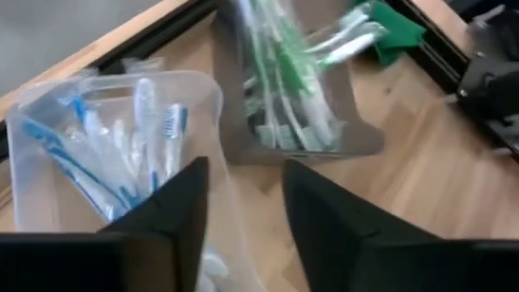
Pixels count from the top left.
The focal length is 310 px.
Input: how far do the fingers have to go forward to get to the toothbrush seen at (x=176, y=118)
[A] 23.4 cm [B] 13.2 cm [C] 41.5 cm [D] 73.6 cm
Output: B
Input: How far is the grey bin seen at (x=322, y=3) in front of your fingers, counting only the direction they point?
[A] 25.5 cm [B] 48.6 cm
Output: A
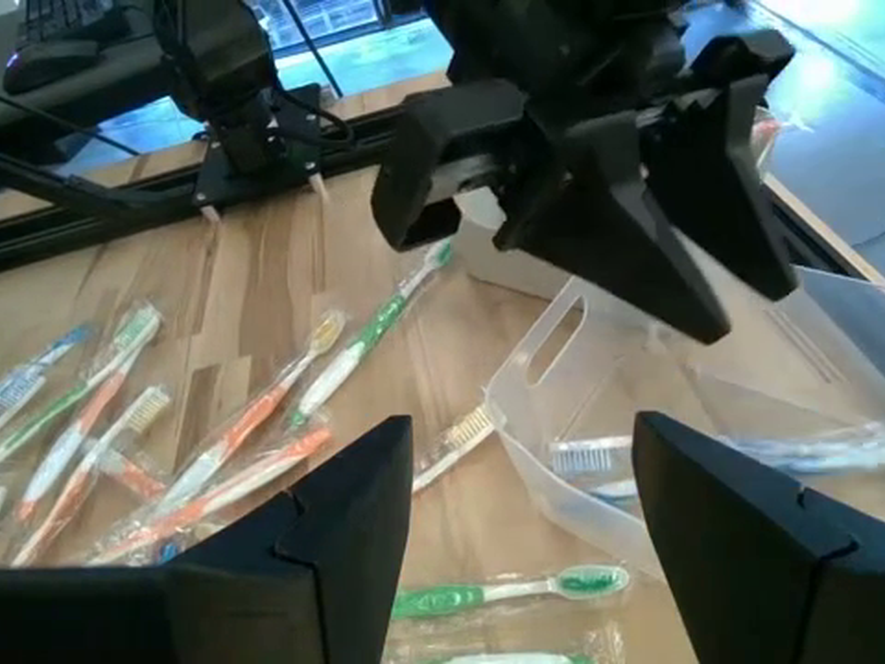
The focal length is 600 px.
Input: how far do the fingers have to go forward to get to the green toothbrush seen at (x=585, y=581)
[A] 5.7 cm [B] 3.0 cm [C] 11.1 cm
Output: C
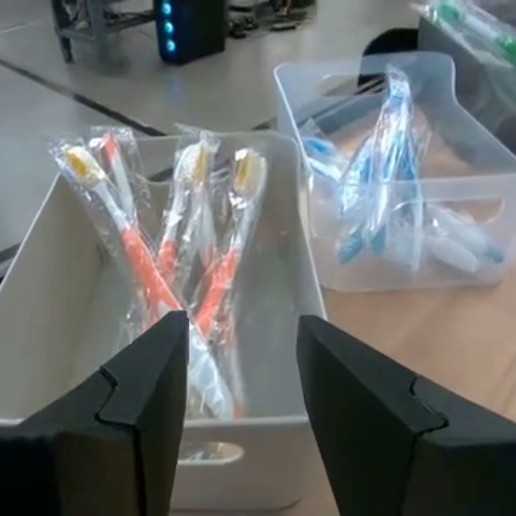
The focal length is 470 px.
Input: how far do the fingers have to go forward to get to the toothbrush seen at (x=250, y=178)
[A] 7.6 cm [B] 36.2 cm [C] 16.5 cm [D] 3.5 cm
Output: C
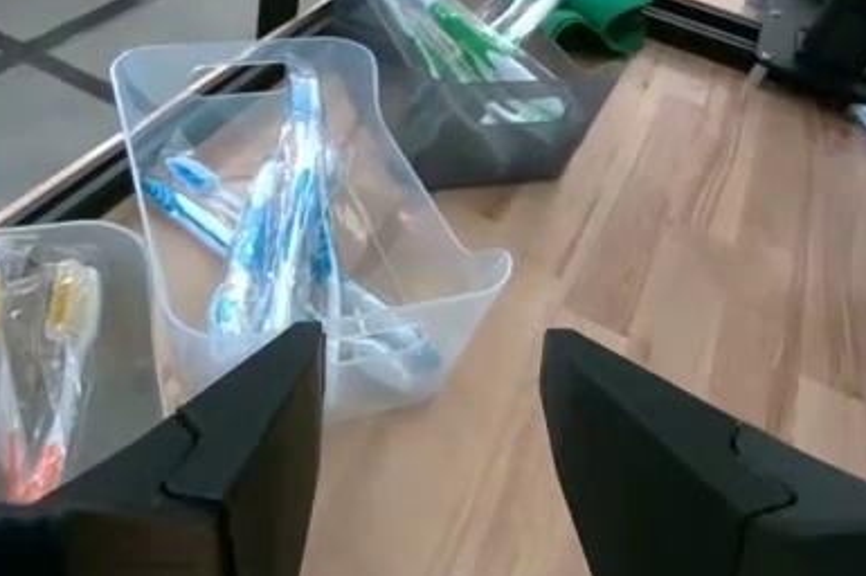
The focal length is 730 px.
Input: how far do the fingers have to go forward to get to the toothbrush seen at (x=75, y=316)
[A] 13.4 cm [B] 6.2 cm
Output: A
